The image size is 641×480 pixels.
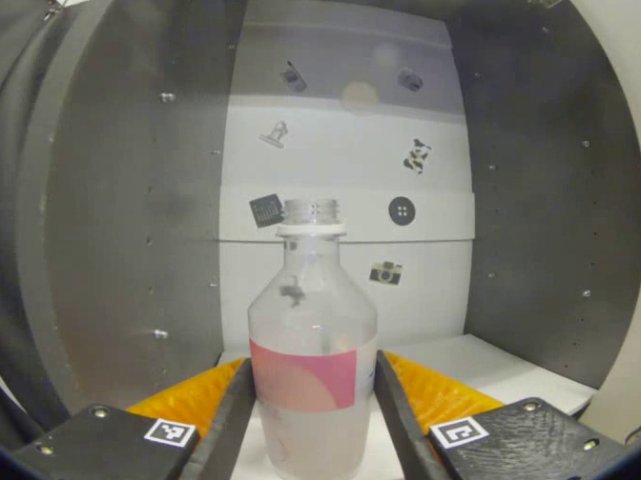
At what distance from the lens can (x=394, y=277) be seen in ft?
1.324

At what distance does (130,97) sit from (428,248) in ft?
1.298

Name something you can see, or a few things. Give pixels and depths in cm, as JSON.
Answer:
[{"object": "bottle", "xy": [311, 354], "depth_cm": 10.6}, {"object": "cabinet", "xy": [126, 173], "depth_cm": 13.6}]

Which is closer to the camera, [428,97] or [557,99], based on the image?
[557,99]

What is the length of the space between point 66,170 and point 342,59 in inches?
17.03

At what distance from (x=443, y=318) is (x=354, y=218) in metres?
0.220

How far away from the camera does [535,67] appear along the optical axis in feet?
0.766

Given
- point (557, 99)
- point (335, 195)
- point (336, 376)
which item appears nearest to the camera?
point (336, 376)

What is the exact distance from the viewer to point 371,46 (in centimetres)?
39.0

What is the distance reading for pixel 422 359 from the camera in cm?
34.4

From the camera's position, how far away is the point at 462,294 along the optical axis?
420 mm

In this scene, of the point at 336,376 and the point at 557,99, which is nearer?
the point at 336,376

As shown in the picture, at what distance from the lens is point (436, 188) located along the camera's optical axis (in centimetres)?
40.7

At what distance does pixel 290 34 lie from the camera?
37.2 centimetres

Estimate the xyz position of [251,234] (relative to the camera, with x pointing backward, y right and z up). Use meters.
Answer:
(-0.376, -0.087, 0.006)

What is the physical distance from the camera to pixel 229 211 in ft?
1.219

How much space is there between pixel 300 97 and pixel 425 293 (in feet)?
1.185

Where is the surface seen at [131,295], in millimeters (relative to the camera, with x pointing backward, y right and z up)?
(-147, -106, -39)
